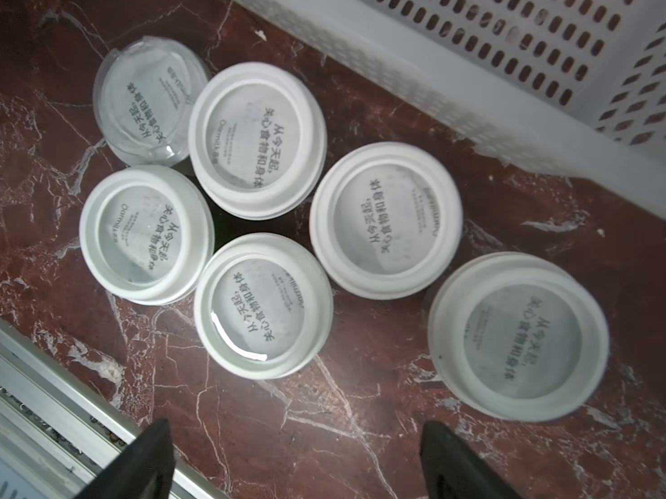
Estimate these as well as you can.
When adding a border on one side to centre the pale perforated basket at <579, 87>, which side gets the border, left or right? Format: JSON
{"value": "right"}

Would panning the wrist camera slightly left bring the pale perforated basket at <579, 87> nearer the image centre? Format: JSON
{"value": "no"}

